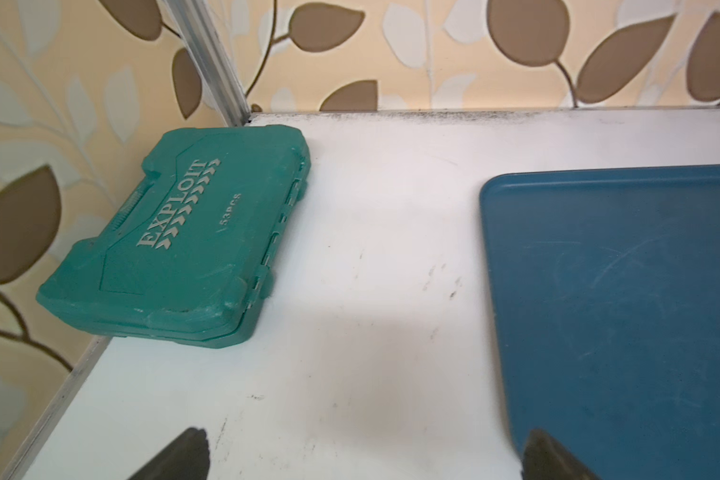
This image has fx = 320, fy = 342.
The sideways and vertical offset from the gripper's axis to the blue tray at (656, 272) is 23.8 centimeters to the right and 3.5 centimeters down.
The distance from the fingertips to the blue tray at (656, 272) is 29.3 centimeters.
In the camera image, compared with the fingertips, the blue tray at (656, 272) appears higher.
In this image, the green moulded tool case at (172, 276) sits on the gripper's left.
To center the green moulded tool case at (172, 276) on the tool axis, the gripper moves 16.0 centimeters to the left and 3.9 centimeters down.
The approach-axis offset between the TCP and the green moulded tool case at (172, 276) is 16.8 centimeters.
